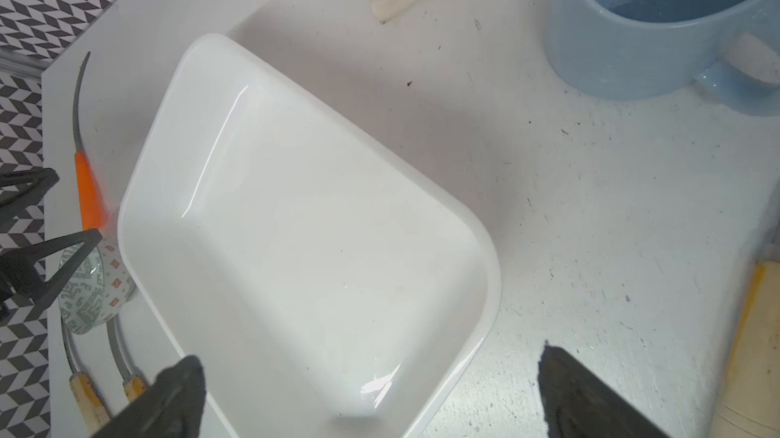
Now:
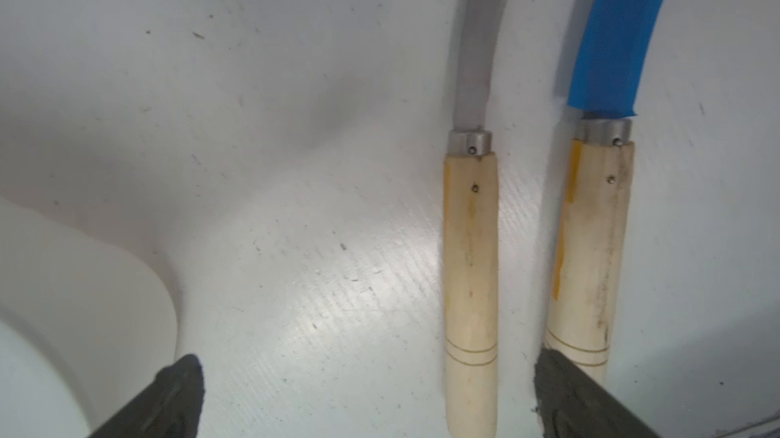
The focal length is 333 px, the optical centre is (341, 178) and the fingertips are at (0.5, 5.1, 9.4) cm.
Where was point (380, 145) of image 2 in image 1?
[689, 235]
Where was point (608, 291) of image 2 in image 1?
out of view
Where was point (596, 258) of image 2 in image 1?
out of view
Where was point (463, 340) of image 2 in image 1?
[749, 411]
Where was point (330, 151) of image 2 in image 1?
[641, 227]
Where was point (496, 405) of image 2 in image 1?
out of view
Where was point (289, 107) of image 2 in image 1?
[617, 190]
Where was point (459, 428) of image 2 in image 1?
out of view
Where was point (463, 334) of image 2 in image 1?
[750, 405]
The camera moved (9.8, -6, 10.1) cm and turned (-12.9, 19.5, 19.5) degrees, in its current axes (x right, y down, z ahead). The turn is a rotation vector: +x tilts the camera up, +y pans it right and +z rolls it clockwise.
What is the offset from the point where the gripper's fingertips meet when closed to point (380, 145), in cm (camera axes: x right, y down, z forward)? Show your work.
In image 1: (689, 235)
Lens distortion: small
Without the rotation = (689, 235) rotated by (12.9, -19.5, -19.5) degrees = (503, 78)
Disparity in x = 503 - 380 = 123 px
Pixels from centre = 503 - 341 = 162 px
Depth = (focal length * move right - pixels from centre * move ahead) / disparity = (333 * 9.8 - 162 * 10.1) / 123 = (3263.4 - 1636.2) / 123 = 1627.2 / 123 = 13.2 cm
Right of the camera = (x - centre x) * depth / focal length = (380 - 341) * 13.2 / 333 = 1.5 cm
Down from the camera = (y - centre y) * depth / focal length = (145 - 178) * 13.2 / 333 = -1.3 cm
Offset = (right, down, depth) - fingertips = (1.5, -1.3, 13.2) - (0.5, 5.1, 9.4) = (1.0, -6.4, 3.8) cm
Would the fingertips close on that exact spot? no
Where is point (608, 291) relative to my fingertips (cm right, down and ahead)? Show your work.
In image 1: out of view, so can't triangulate
Depth ~ 12.6 cm
Right of the camera ~ 10.1 cm
Down from the camera ~ 4.0 cm
Offset = (right, down, depth) - fingertips = (10.1, 4.0, 12.6) - (0.5, 5.1, 9.4) = (9.6, -1.1, 3.2) cm
Would the fingertips close on that exact spot? no
